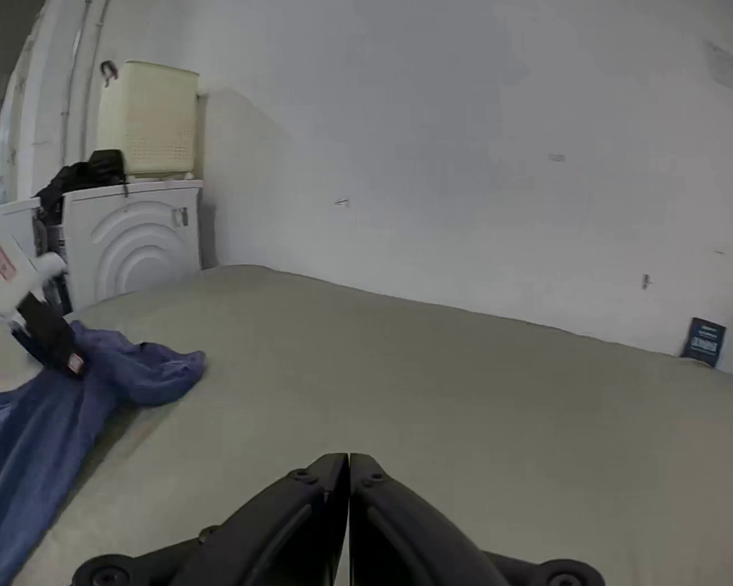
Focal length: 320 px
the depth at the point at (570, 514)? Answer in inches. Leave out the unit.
9.0
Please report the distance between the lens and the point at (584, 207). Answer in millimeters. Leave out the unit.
719
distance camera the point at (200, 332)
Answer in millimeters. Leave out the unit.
565
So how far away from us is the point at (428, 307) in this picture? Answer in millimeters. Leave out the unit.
845
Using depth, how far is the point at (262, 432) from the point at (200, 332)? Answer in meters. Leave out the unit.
0.323
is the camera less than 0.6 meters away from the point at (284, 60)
Nope
